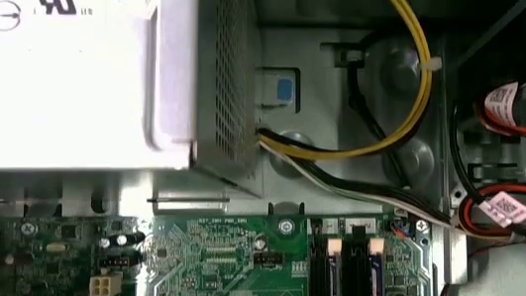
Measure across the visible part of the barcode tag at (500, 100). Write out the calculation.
Physical span ≈ 1.4 cm
Edge pixels: (499, 119), (502, 85)
Span in pixels = √((502 − 499)² + (119 − 85)²) = 34 px
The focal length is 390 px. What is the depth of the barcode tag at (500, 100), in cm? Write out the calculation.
Distance from the camera = focal length × physical span / span in pixels = 390 × 1.4 / 34 = 16.1 cm
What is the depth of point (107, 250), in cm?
20.1
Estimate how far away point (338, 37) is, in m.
0.227
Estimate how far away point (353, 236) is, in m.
0.206
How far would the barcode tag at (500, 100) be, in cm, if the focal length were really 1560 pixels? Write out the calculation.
Distance from the camera = focal length × physical span / span in pixels = 1560 × 1.4 / 34 = 64.2 cm
